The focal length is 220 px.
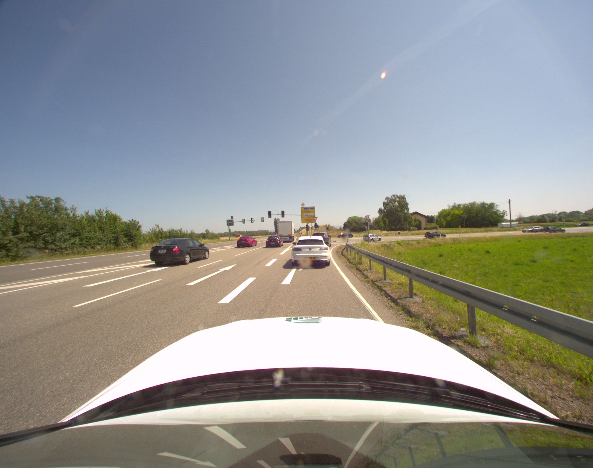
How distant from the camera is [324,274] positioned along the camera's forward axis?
323 inches

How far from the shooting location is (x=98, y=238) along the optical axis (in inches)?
894

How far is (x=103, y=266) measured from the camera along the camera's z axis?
1212cm

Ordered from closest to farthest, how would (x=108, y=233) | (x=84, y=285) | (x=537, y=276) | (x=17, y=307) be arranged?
(x=17, y=307)
(x=84, y=285)
(x=537, y=276)
(x=108, y=233)

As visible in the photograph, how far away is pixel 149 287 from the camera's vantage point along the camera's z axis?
6820 mm

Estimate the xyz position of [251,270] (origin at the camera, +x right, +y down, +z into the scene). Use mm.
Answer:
(-2082, 1592, 9400)

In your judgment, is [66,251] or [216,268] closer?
[216,268]

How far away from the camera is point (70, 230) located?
68.2 feet

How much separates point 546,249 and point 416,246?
14.0 m

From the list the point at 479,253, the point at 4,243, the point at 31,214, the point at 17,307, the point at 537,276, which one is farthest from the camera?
the point at 479,253

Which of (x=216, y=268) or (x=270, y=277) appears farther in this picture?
(x=216, y=268)

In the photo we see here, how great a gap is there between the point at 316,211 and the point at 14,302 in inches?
1500

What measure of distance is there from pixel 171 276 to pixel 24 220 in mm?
18912

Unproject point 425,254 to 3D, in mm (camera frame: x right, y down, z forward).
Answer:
(15654, 2659, 27819)

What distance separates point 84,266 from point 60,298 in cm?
910

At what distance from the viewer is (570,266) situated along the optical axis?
16.3m

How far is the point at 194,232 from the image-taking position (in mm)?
46385

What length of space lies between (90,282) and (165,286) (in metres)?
3.40

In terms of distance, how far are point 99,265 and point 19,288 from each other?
6.48m

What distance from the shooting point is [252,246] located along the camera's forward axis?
27929 mm

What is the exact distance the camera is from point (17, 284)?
769 centimetres

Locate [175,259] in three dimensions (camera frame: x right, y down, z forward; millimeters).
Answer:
(-6248, 1309, 11055)
